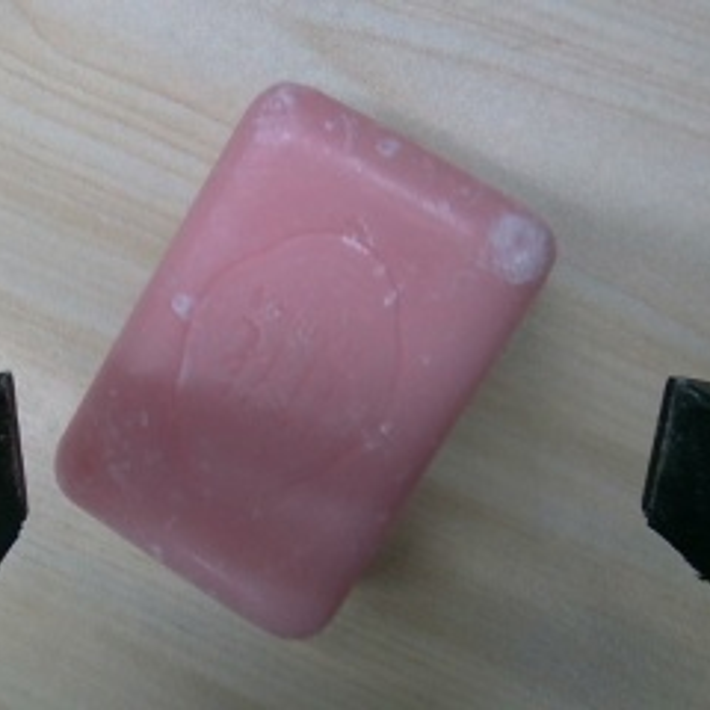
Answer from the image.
true width of the pink soap bar	4.9 cm
the pink soap bar long side	7.4 cm
sensor-to-pink soap bar distance	9.4 cm
